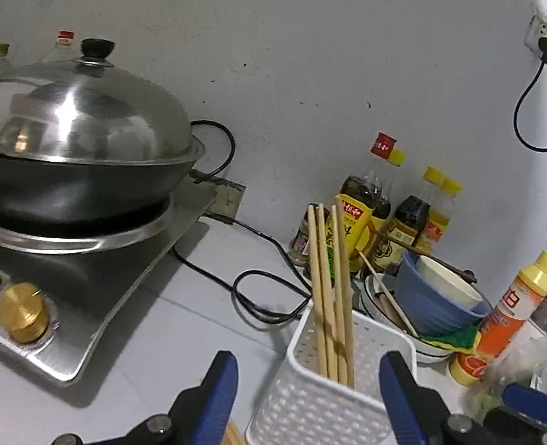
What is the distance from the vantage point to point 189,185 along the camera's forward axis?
0.516 metres

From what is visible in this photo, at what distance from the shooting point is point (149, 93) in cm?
33.7

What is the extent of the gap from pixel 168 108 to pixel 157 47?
11.61 inches

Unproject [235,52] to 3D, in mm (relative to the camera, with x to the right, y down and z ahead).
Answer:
(-73, -307, 541)

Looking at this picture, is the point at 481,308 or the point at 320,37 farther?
the point at 320,37

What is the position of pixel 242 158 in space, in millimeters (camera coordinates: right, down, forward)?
(-59, -119, 611)

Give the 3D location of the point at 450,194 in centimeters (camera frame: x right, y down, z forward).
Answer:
(32.7, -6.1, 55.6)

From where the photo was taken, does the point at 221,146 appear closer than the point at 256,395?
No

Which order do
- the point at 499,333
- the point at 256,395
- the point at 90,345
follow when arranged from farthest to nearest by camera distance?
the point at 499,333
the point at 256,395
the point at 90,345

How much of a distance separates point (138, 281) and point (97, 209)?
77 mm

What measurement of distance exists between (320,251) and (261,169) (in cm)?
36.2

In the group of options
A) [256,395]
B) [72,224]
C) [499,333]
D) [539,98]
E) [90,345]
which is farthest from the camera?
[539,98]

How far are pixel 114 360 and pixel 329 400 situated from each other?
210mm

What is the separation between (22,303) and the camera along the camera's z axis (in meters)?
0.181

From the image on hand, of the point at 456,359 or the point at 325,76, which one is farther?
the point at 325,76

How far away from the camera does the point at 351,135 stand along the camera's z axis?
577mm

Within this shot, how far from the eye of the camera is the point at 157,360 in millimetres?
297

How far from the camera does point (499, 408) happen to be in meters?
0.131

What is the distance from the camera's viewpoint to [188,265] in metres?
0.467

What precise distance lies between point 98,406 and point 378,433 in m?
0.232

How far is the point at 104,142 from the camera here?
264 millimetres

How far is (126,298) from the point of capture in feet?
0.832
